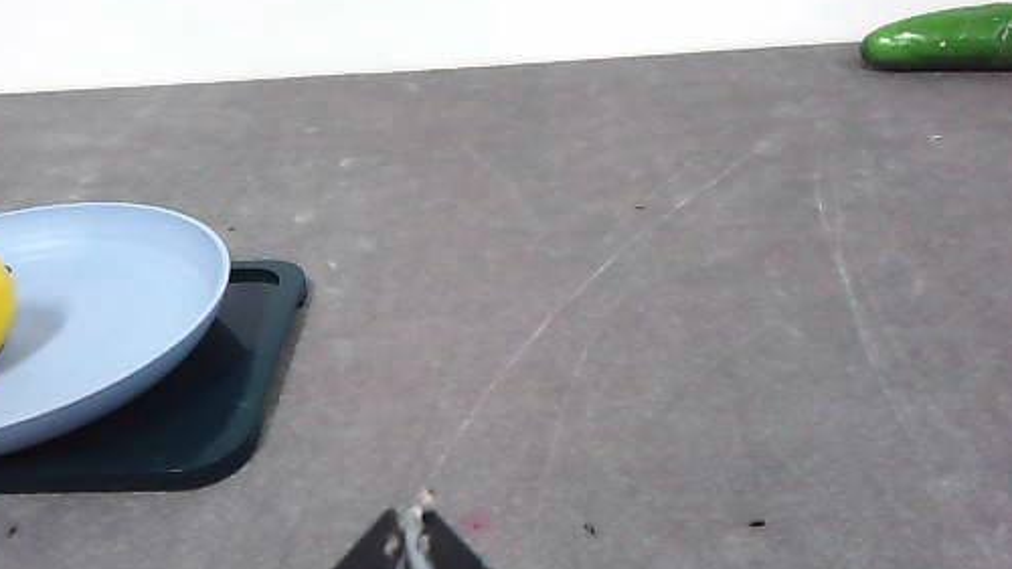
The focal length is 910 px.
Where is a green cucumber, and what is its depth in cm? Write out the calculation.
Location: (958, 37)
Opposite edges: (949, 9), (950, 70)
Size in the image = √((950 − 949)² + (70 − 9)²) = 61 px
Real size ≈ 4.3 cm
Depth = focal length × real size ÷ size in the image = 910 × 4.3 ÷ 61 = 64.1 cm
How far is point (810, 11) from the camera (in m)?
0.718
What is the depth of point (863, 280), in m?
0.418
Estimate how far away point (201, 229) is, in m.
0.426
